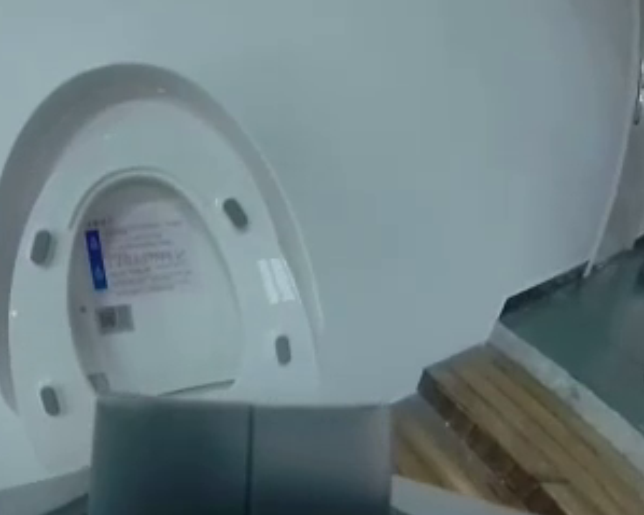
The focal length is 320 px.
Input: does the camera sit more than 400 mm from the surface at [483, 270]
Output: Yes.
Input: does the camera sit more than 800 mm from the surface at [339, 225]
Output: No.
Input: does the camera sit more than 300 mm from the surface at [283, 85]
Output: Yes.
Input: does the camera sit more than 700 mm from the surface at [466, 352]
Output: Yes.
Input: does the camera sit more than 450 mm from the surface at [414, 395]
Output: Yes.
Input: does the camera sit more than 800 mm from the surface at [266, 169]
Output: No.
